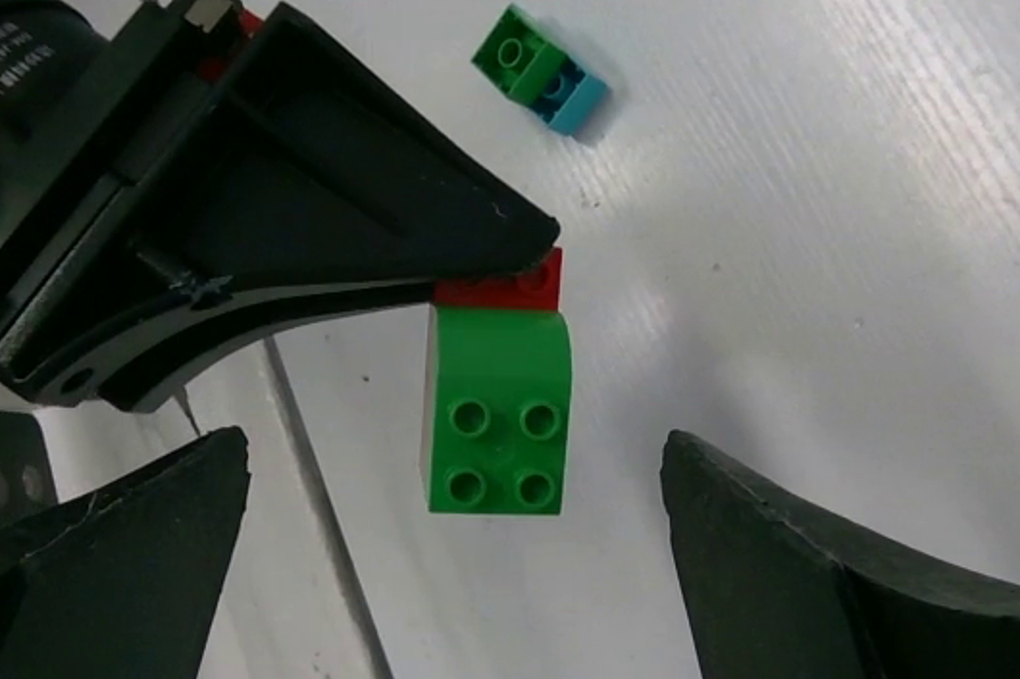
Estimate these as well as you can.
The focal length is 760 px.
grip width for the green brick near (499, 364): 3.2 centimetres
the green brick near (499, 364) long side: 4.8 centimetres
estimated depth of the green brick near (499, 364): 17.1 centimetres
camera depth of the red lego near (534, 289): 18.7 centimetres
